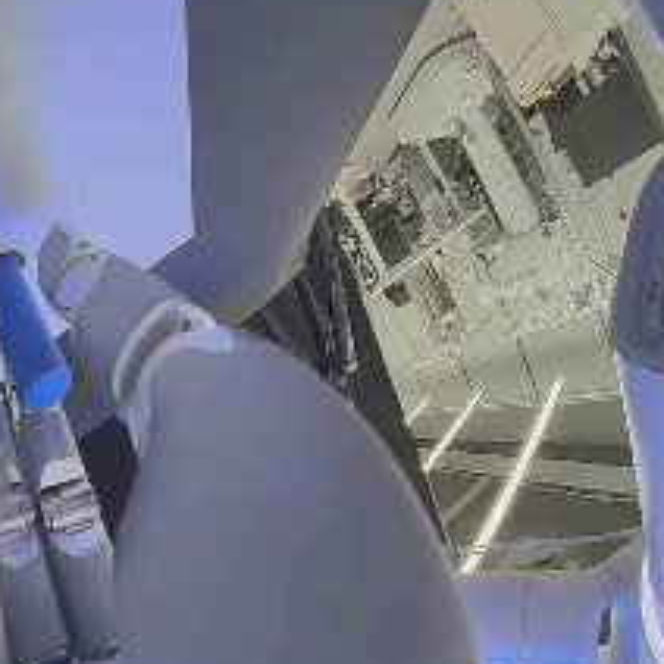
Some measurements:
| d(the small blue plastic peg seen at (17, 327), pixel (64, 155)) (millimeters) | 43 |
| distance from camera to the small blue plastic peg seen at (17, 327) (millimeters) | 94 |
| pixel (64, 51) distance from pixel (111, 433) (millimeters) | 581 |
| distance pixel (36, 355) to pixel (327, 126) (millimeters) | 204 |
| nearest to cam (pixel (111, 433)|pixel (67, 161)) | pixel (67, 161) |
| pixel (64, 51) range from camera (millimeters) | 77 |
